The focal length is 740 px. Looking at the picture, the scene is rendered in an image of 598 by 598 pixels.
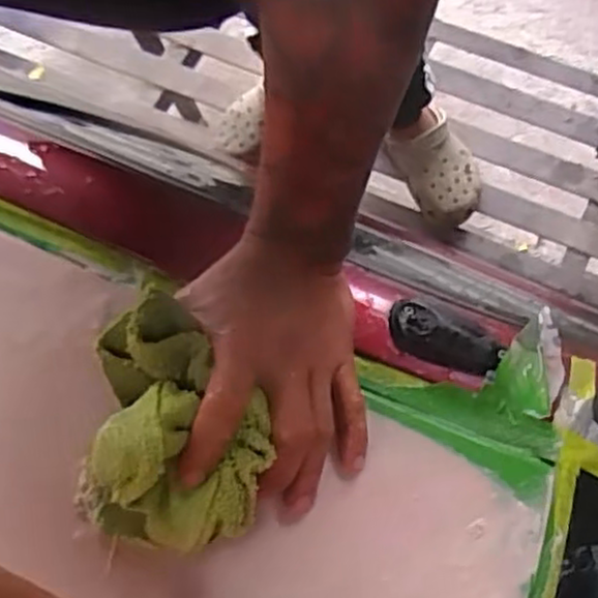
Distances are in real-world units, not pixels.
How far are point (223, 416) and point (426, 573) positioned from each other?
0.15 meters

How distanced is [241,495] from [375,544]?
0.09m

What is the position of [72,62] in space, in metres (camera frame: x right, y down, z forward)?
(-0.385, -0.407, 1.499)

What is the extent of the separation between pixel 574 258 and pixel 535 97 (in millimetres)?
307

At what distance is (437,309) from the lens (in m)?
0.46

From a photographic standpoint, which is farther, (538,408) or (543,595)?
(538,408)

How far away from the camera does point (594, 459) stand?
1.443 feet

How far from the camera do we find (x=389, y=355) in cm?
46.0

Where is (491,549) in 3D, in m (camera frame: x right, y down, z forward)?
(0.110, 0.144, 0.401)

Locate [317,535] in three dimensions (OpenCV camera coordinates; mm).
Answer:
(10, 133, 408)

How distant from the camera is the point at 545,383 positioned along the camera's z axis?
0.45 m

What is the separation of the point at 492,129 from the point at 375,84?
0.95 meters

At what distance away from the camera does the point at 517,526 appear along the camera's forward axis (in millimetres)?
408

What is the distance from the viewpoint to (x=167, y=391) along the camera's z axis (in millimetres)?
378

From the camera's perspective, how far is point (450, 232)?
118.4 cm

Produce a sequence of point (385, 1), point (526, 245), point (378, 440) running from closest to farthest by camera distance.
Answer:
point (385, 1) → point (378, 440) → point (526, 245)

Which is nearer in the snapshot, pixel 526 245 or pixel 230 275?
pixel 230 275

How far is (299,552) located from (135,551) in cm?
8.7

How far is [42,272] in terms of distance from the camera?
1.640ft

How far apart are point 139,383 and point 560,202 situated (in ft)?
3.15

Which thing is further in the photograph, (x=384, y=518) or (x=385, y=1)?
(x=384, y=518)

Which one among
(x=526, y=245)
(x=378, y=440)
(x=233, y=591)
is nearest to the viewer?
(x=233, y=591)

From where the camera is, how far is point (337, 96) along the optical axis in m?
0.37
